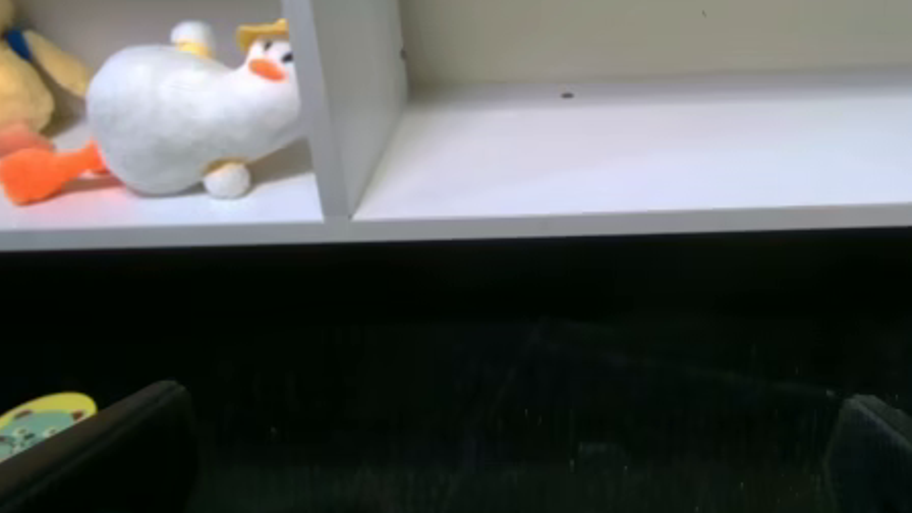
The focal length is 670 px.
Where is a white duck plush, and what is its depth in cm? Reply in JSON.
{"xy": [188, 117], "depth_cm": 32.3}
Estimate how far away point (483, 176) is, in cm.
35.1
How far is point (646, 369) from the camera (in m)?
0.354
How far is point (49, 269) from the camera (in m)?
0.483
